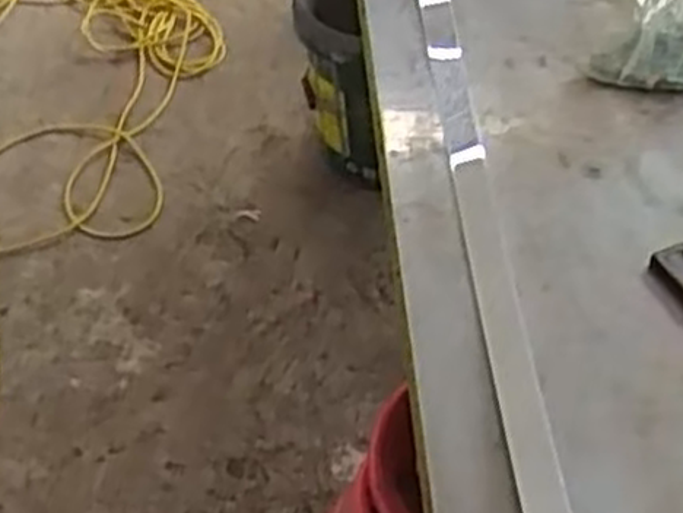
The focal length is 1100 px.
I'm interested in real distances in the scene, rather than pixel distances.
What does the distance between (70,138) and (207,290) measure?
41.5 centimetres

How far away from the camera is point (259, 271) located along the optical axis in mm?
1734

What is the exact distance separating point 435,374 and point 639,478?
0.132 meters

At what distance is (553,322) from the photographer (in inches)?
27.20

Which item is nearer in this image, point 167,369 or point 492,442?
point 492,442

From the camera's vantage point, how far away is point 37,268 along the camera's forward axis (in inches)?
68.09

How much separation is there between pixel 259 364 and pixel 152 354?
15.9 cm

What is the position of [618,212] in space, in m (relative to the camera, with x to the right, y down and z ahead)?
(0.190, -0.030, 0.752)

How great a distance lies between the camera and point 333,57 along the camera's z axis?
64.61 inches

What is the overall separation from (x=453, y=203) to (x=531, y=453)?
19.7cm

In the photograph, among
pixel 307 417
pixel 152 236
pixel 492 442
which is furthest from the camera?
pixel 152 236

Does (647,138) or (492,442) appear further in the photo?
(647,138)

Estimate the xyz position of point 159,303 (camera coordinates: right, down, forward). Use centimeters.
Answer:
(-27.7, 7.0, 169.1)

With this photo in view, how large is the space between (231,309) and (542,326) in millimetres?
1027

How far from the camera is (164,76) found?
78.41 inches

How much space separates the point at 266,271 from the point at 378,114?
3.087 feet

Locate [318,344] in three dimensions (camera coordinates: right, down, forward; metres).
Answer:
(-0.034, 0.130, 1.654)

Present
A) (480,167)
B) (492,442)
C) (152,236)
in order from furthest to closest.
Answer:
(152,236), (480,167), (492,442)

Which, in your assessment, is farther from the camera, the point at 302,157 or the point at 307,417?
the point at 302,157

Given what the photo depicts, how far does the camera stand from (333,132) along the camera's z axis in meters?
1.798

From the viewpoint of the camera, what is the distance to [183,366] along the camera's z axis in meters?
1.599

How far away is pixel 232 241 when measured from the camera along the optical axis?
1.752 metres

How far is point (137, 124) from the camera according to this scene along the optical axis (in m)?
1.934
